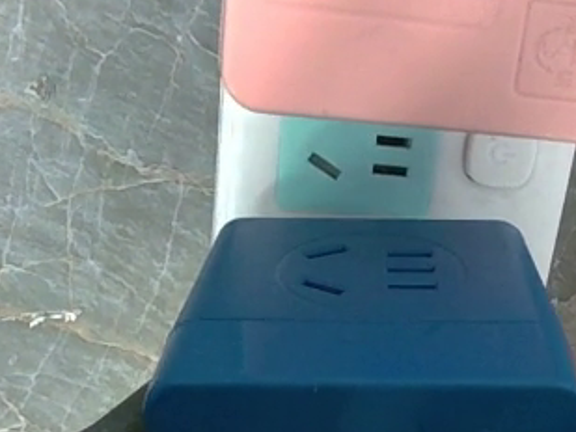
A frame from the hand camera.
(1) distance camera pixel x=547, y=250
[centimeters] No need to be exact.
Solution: about 18 centimetres
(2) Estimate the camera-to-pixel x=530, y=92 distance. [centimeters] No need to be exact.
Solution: about 11 centimetres
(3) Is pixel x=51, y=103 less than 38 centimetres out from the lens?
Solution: yes
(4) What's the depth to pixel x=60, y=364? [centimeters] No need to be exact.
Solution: about 22 centimetres
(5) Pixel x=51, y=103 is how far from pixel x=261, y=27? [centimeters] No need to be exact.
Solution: about 10 centimetres
